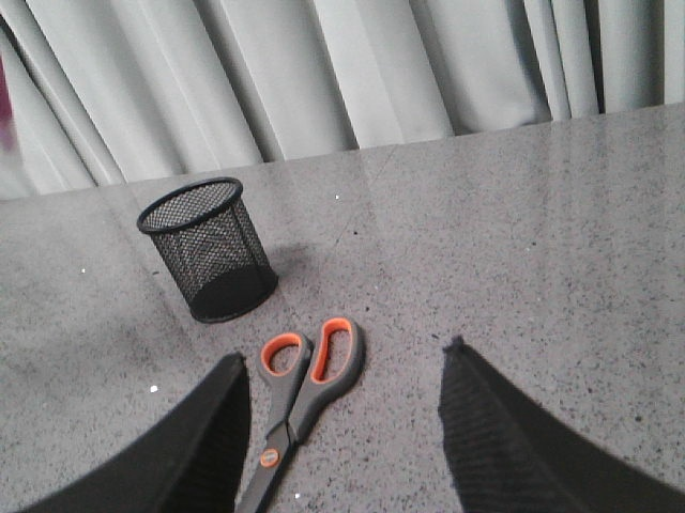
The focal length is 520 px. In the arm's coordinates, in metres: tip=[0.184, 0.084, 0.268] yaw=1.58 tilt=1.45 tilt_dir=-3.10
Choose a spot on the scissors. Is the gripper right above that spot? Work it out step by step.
Scissors: at (299, 398)
Where the gripper would land: below the picture
Gap right in the picture ≈ -0.077 m
Gap up in the picture ≈ 0.160 m
Picture right, in the arm's axes = (cos(yaw), sin(yaw)) = (cos(1.58), sin(1.58)) = (-0.009, 1.000)
Picture up, in the arm's axes = (-sin(yaw), cos(yaw)) = (-1.000, -0.009)
Move = gap right * picture right + gap up * picture up = -0.077 * (-0.009, 1.000) + 0.160 * (-1.000, -0.009) = (-0.159, -0.078) m
New position = tip + move = (0.184, 0.084) + (-0.159, -0.078) = (0.025, 0.006) m
Length of the move = sqrt((-0.159)^2 + (-0.078)^2) = 0.177 m
Lined up (within 0.02 m)? 0.177 >= 0.02, so no
